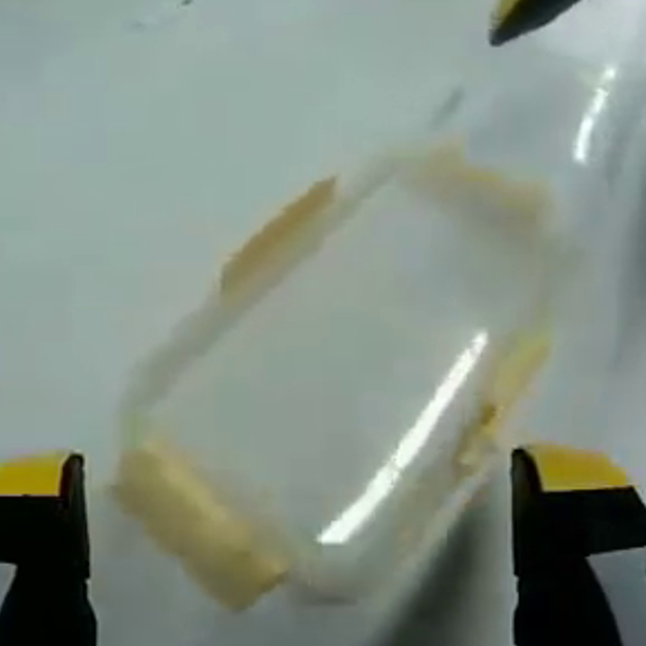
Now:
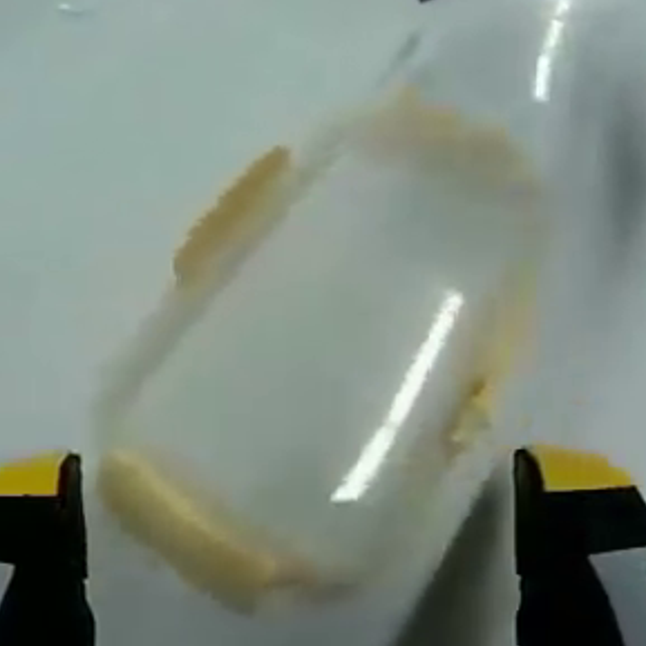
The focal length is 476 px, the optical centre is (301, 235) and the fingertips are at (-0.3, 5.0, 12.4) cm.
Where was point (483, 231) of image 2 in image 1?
[513, 276]
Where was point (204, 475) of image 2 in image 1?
[223, 475]
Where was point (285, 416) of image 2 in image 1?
[308, 429]
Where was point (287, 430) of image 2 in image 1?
[309, 441]
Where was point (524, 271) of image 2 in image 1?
[547, 316]
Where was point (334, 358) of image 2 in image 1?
[360, 380]
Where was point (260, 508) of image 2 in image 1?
[275, 509]
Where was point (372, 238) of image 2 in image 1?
[407, 272]
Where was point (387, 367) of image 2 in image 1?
[407, 396]
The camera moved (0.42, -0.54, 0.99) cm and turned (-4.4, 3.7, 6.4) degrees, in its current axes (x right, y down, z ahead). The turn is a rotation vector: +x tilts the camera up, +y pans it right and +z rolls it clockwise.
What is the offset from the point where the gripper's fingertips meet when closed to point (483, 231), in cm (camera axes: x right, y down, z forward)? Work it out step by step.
Same point in image 1: (513, 276)
Lens distortion: too large to triangulate
Depth by eye ≈ 17.9 cm
Right of the camera ≈ 7.3 cm
Down from the camera ≈ -0.2 cm
Offset = (right, down, depth) − fingertips = (7.3, -0.2, 17.9) − (-0.3, 5.0, 12.4) = (7.6, -5.2, 5.5) cm
If I closed now, would that point be between the fingertips? no
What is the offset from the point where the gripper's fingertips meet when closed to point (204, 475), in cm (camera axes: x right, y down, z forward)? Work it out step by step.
Same point in image 1: (223, 475)
Lens distortion: significant, but it mostly cancels in the depth
With the camera's turn undone = (223, 475) rotated by (4.4, -3.7, -6.4) degrees = (219, 442)
Parallax in y = 442 − 475 = -33 px
Pixels from centre = 442 − 235 = 207 px
Depth = (focal length × move down − pixels from centre × move ahead) / parallax = (476 × (-0.54) − 207 × 0.99) / (-33) = (-257.04 − 204.93) / (-33) = -461.97 / (-33) = 14.0 cm
Right of the camera ≈ -3.2 cm
Down from the camera ≈ 7.9 cm
Offset = (right, down, depth) − fingertips = (-3.2, 7.9, 14.0) − (-0.3, 5.0, 12.4) = (-2.9, 2.9, 1.6) cm
If I closed now, would that point be between the fingertips? no
